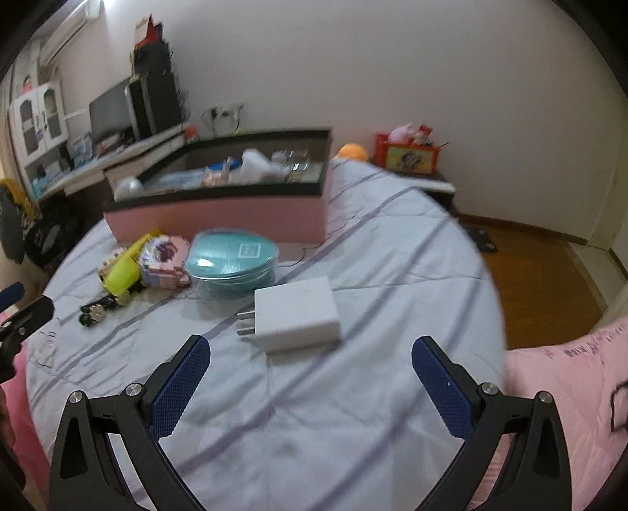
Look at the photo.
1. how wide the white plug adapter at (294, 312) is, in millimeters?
Just about 42 millimeters.
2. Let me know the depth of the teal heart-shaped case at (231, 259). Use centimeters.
Approximately 16.7 centimeters.
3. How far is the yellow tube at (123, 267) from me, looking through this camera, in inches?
6.5 inches from the camera.
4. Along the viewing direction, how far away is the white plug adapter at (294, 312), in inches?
Estimated at 5.5 inches.
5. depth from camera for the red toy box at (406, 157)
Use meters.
Depth: 1.065 meters.
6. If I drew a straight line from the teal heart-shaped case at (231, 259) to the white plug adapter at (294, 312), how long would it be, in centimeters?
Close to 6.3 centimeters.
